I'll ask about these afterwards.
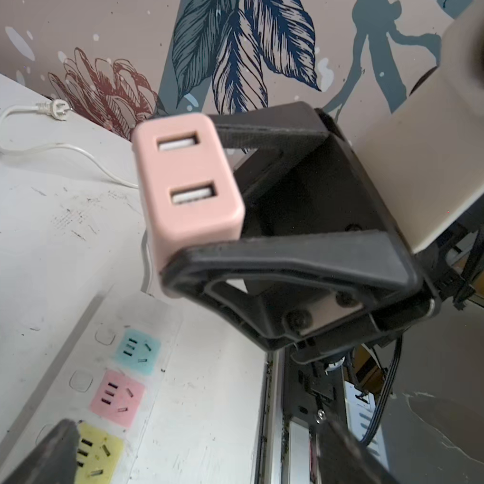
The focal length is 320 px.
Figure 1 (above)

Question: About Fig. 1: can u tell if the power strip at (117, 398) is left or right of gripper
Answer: left

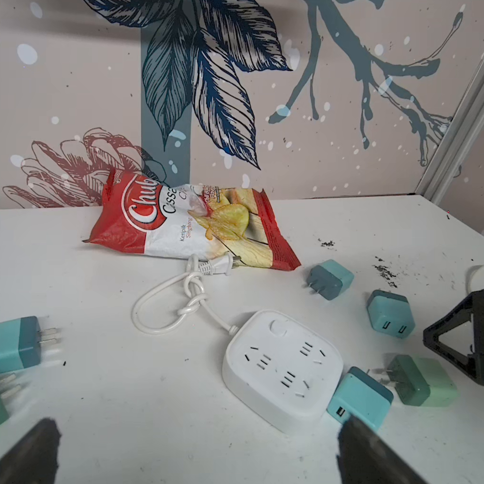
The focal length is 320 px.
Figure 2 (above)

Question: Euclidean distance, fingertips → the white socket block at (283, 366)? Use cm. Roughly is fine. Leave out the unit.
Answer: 22

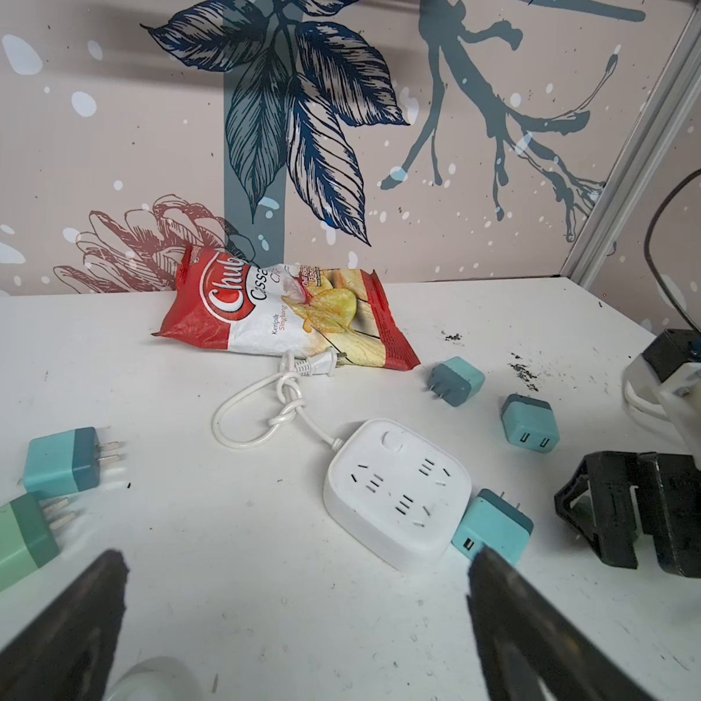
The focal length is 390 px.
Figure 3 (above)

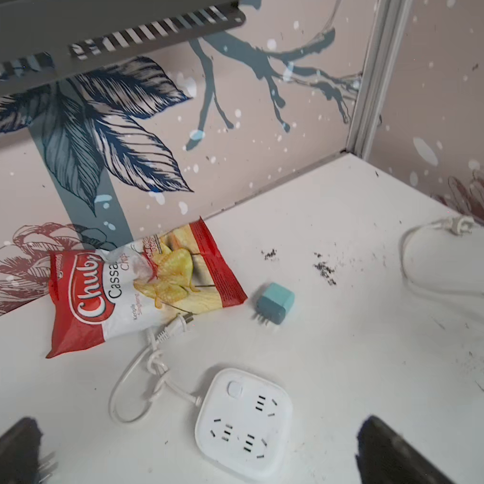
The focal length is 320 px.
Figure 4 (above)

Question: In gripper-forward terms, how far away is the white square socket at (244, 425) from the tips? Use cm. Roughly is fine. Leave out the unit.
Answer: 17

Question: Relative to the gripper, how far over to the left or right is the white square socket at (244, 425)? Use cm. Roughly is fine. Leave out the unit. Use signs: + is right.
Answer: +6

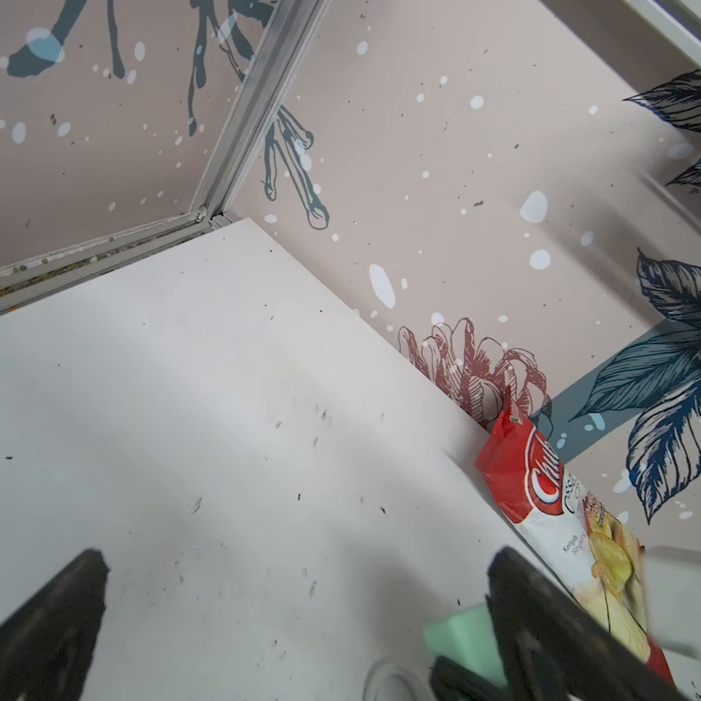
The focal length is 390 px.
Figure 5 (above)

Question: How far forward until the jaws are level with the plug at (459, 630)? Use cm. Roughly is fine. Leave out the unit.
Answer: 6

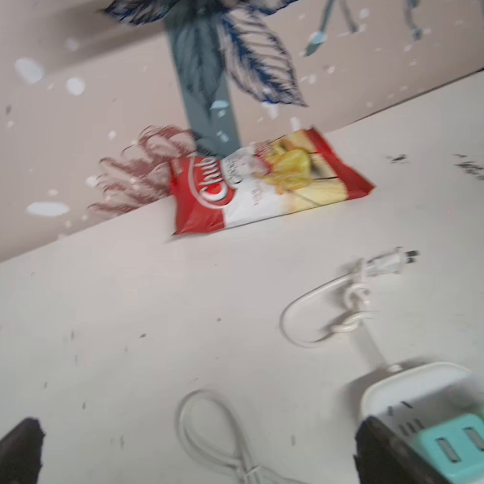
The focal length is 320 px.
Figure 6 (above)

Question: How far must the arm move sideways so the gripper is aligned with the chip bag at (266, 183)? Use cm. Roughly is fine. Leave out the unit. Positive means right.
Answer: +11

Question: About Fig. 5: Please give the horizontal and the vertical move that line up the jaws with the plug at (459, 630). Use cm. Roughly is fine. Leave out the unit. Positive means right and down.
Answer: +9, +14

